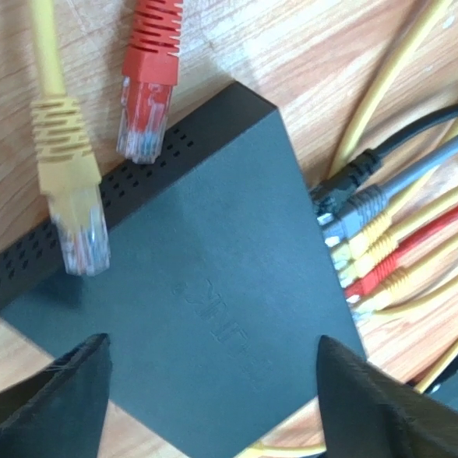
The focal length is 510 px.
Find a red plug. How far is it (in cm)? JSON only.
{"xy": [150, 68], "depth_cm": 13.4}
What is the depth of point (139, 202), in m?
0.14
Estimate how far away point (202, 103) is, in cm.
16.0
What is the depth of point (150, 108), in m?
0.14
